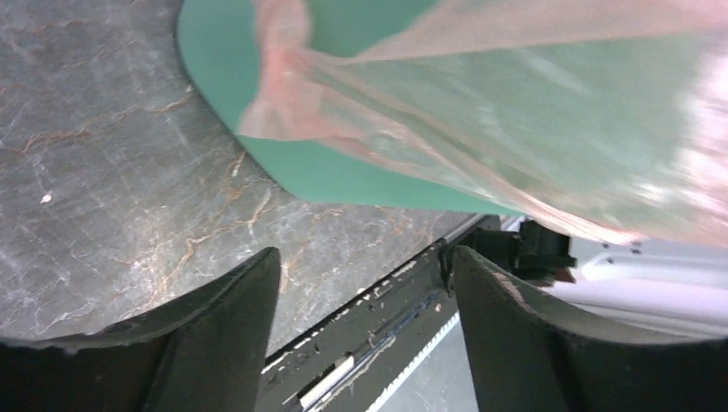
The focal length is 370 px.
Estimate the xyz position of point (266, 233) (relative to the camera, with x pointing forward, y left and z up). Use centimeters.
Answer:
(29.7, 8.3, -2.1)

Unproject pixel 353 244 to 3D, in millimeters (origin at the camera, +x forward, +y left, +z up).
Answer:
(373, 17, -37)

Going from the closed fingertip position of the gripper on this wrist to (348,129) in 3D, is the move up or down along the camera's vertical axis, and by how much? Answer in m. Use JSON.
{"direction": "up", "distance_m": 0.050}

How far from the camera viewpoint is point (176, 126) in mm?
244

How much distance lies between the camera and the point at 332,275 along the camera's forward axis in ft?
1.156

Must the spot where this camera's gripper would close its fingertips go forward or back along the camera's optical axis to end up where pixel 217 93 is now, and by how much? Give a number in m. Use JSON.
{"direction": "forward", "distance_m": 0.091}

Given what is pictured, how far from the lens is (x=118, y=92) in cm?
21.9

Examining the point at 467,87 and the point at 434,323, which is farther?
the point at 434,323

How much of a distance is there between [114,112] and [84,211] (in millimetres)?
60

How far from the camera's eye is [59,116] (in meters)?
0.198

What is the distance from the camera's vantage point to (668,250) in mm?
391

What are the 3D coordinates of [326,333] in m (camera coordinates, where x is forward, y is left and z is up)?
(0.346, 0.040, -0.118)

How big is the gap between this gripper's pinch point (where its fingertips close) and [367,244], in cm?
24.2

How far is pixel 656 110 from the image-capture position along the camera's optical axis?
0.312 feet

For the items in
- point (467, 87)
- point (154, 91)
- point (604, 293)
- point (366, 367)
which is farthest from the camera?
point (604, 293)

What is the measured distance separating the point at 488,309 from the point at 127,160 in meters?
0.222

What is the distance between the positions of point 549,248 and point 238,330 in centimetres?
44.7

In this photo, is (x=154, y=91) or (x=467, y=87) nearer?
(x=467, y=87)

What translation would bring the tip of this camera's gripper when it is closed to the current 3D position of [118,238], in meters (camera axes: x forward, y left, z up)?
(0.069, 0.148, 0.000)

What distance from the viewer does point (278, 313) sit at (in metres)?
0.306

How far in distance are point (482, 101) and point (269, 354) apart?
0.869ft

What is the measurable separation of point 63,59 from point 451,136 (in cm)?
21.4

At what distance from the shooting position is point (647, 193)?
117mm

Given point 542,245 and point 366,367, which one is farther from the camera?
point 542,245

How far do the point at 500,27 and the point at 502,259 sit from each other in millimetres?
455

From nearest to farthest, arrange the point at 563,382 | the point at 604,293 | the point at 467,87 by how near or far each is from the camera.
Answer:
the point at 563,382 < the point at 467,87 < the point at 604,293

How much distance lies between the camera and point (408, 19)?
0.114 metres
